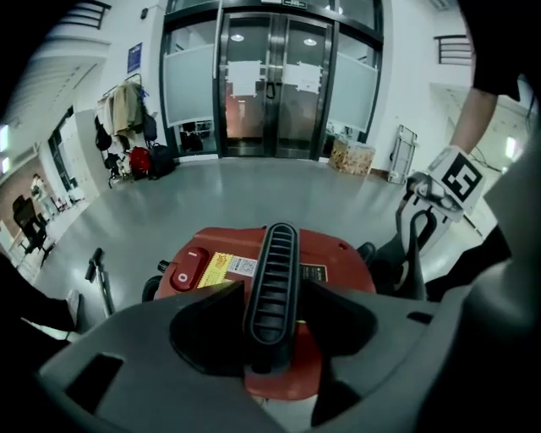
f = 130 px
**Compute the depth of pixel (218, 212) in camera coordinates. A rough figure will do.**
About 35 inches.

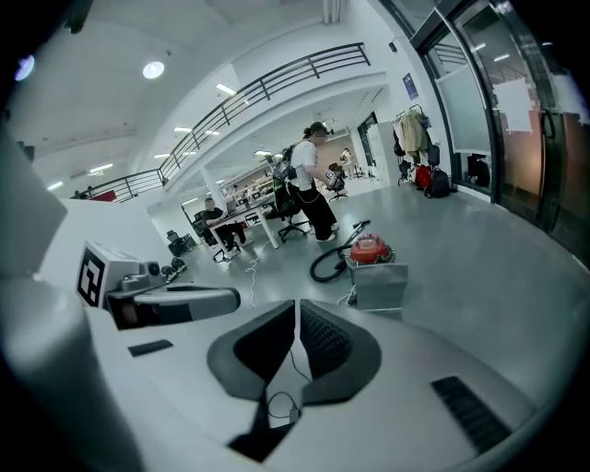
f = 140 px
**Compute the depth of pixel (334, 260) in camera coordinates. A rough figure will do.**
About 59 inches.

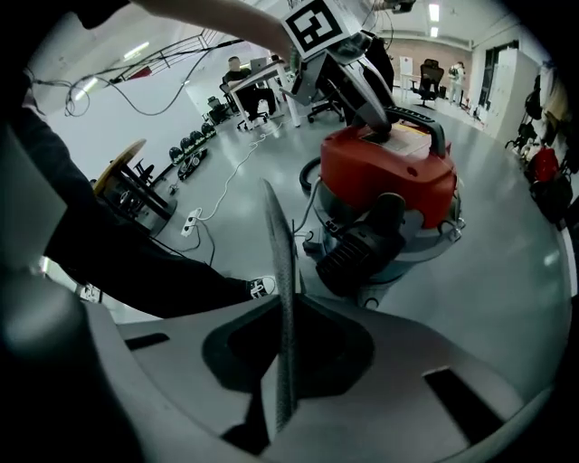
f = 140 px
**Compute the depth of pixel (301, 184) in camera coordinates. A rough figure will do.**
About 32 inches.

